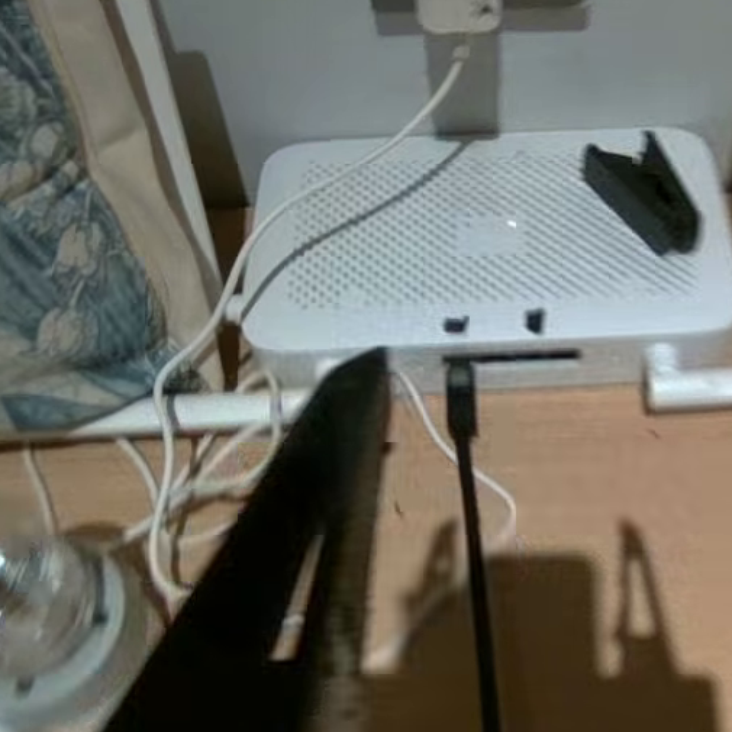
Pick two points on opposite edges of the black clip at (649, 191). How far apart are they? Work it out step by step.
Real size ≈ 2.9 cm
Opposite edges: (616, 211), (677, 176)
Size in the image = √((677 - 616)² + (211 - 176)²) = 70 px
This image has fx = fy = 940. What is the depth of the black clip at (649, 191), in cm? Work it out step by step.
Distance = focal length × real size / size in the image = 940 × 2.9 / 70 = 38.9 cm
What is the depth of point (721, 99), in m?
0.404
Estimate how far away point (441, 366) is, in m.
0.373
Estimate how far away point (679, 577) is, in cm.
33.7
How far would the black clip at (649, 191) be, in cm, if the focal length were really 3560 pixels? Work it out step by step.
Distance = focal length × real size / size in the image = 3560 × 2.9 / 70 = 147.5 cm
